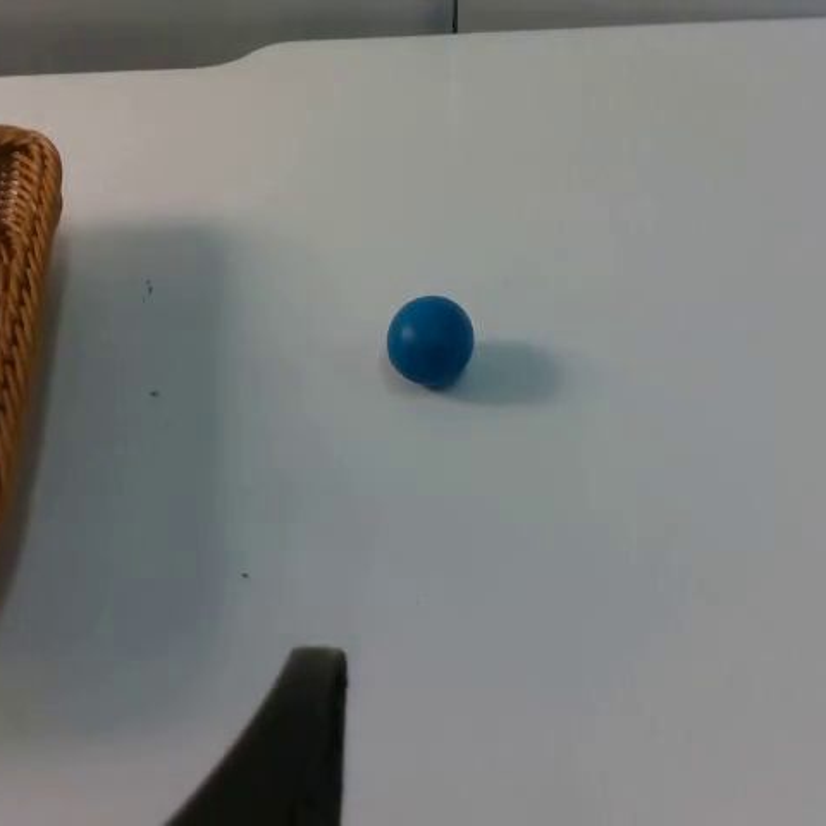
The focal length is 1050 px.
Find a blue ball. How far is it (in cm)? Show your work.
Pixel: (429, 343)
Edge pixels: (430, 296), (430, 388)
Apparent size = 388 - 296 = 92 px
Actual size ≈ 4.5 cm
Depth = focal length × actual size / apparent size = 1050 × 4.5 / 92 = 51.4 cm
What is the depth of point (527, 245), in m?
0.599
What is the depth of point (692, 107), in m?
0.683
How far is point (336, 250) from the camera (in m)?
0.599
